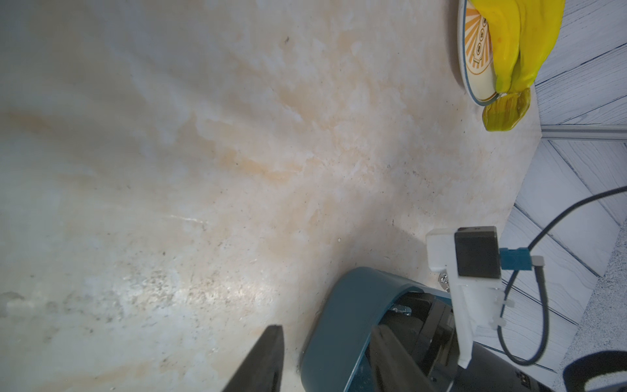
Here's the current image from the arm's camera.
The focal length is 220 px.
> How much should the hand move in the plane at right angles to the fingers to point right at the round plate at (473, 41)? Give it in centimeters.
right by 18.6 cm, up by 13.2 cm
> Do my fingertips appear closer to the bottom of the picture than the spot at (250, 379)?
no
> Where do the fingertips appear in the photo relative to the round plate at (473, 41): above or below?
below
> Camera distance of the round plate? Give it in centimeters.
26.4 cm
